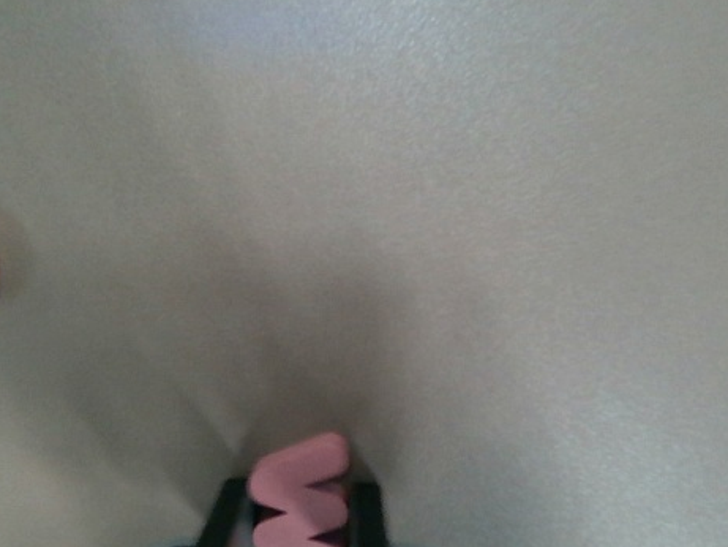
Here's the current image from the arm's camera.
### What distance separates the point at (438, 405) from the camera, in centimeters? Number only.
15.2

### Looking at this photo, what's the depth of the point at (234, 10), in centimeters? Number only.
13.9

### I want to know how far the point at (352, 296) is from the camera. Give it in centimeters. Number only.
14.8

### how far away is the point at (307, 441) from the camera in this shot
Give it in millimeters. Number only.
149

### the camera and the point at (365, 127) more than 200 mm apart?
No.

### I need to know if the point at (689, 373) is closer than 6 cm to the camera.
No.

